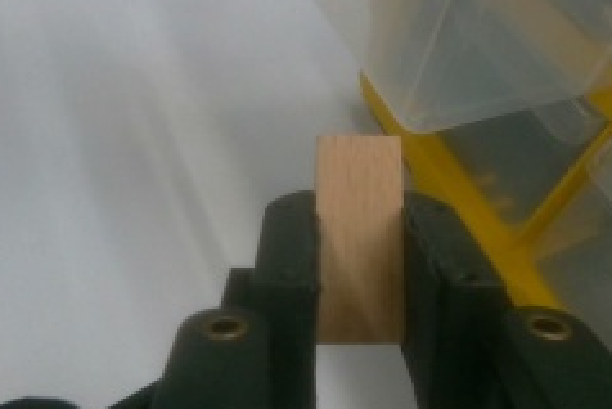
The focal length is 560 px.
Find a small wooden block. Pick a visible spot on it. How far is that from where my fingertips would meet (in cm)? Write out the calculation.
Where the fingertips would meet: at (349, 231), depth ≈ 11.2 cm
Small wooden block: at (361, 173), depth ≈ 9.1 cm
Ahead = object depth - fingertip depth = 9.1 - 11.2 = -2.1 cm
Right of the fingertips ≈ 0.0 cm
Down from the fingertips ≈ -1.1 cm
Distance = √(ahead² + right² + down²) = √((-2.1)² + 0.0² + (-1.1)²) = 2.4 cm
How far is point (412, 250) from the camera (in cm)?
8.6
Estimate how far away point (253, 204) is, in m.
0.28
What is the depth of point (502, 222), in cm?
27.1
